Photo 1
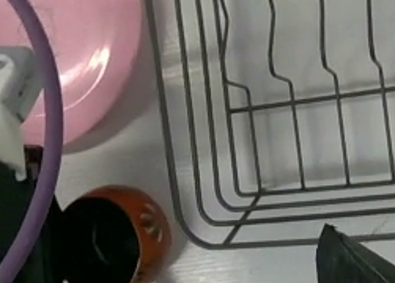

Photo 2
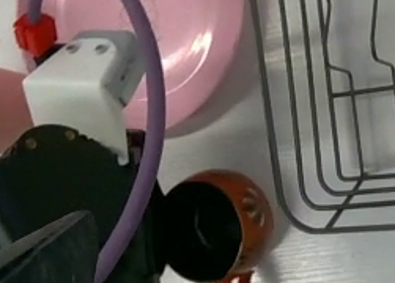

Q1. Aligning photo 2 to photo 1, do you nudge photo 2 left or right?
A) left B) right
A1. A

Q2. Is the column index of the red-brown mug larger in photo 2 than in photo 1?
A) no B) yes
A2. B

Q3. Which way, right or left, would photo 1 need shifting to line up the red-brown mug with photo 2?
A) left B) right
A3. B

